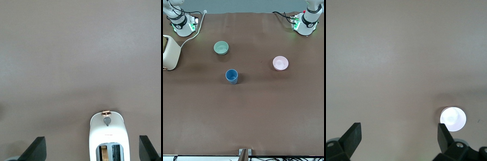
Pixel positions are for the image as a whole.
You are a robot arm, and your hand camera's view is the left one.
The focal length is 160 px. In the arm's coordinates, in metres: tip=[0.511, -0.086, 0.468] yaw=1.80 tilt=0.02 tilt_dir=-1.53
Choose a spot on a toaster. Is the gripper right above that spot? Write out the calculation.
Toaster: at (109, 144)
Where the gripper would land: (102, 82)
Gap right in the picture ≈ 0.023 m
Gap up in the picture ≈ -0.185 m
Picture right, in the arm's axes = (cos(yaw), sin(yaw)) = (cos(1.80), sin(1.80)) = (-0.227, 0.974)
Picture up, in the arm's axes = (-sin(yaw), cos(yaw)) = (-0.974, -0.227)
Move = gap right × picture right + gap up × picture up = 0.023 × (-0.227, 0.974) + (-0.185) × (-0.974, -0.227) = (0.175, 0.064) m
New position = tip + move = (0.511, -0.086) + (0.175, 0.064) = (0.686, -0.022) m
Length of the move = √(0.175² + 0.064²) = 0.186 m
Lined up (within 0.02 m)? 0.186 ≥ 0.02, so no
